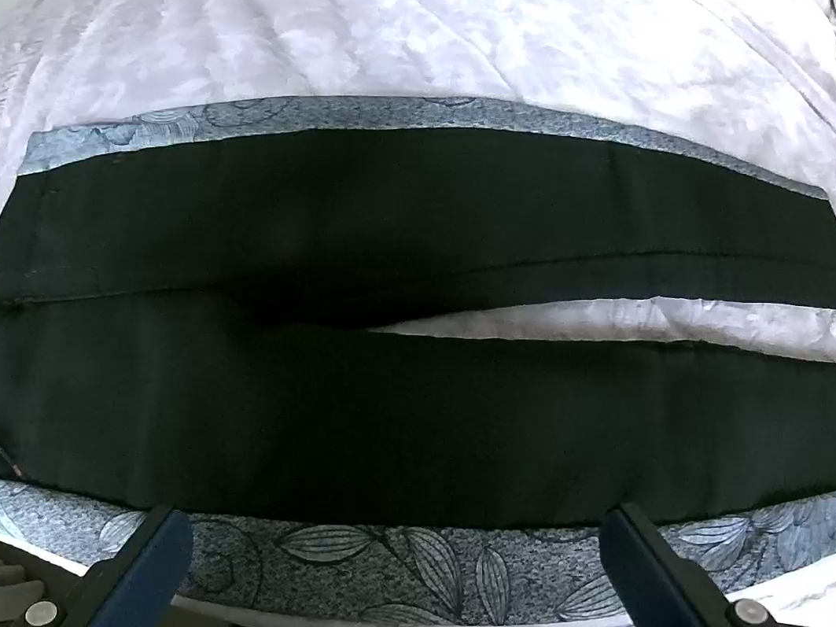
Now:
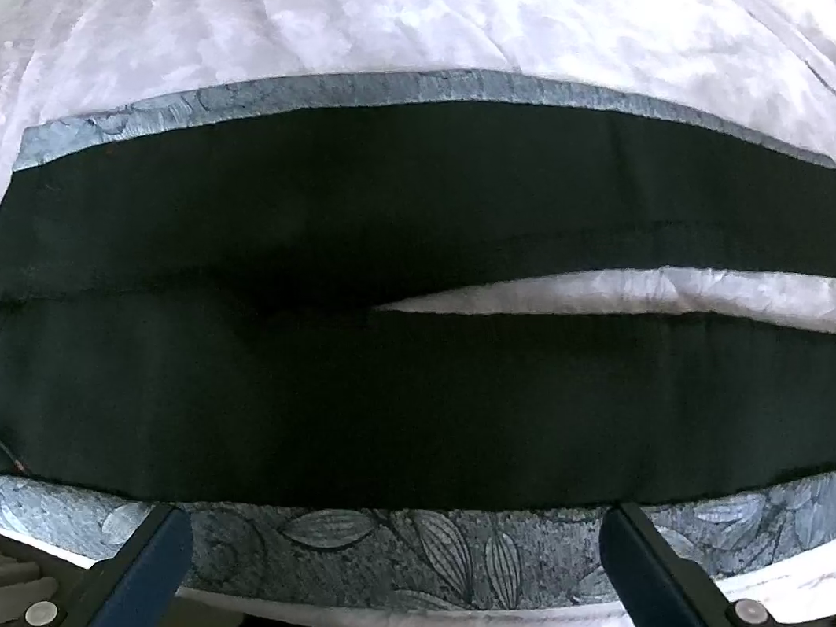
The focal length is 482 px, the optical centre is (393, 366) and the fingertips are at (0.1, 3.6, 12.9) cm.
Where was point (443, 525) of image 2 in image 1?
[436, 543]
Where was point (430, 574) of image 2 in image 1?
[422, 589]
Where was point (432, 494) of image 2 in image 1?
[424, 509]
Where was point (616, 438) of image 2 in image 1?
[605, 461]
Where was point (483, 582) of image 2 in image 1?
[473, 598]
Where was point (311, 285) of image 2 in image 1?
[311, 304]
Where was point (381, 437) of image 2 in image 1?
[378, 455]
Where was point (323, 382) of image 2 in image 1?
[321, 400]
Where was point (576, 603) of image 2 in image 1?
[562, 619]
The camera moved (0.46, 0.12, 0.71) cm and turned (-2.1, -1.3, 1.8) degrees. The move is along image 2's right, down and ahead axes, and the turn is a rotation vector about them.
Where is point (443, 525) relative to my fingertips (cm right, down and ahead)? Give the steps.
Match in image 1: (436, 543)
Lens distortion: small
Without the rotation = (436, 543) rotated by (2.1, 1.3, -1.8) degrees = (452, 522)
Disparity in x = 452 − 443 = 9 px, too small to triangulate
Depth ≈ 21.6 cm
Right of the camera ≈ 2.4 cm
Down from the camera ≈ 7.5 cm
Offset = (right, down, depth) − fingertips = (2.4, 7.5, 21.6) − (0.1, 3.6, 12.9) = (2.3, 3.9, 8.7) cm
Between the fingers? no
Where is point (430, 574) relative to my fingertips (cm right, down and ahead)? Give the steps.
Match in image 1: (422, 589)
Lens distortion: too large to triangulate
Depth ≈ 21.1 cm
Right of the camera ≈ 1.8 cm
Down from the camera ≈ 9.8 cm
Offset = (right, down, depth) − fingertips = (1.8, 9.8, 21.1) − (0.1, 3.6, 12.9) = (1.7, 6.2, 8.2) cm
Between the fingers? no
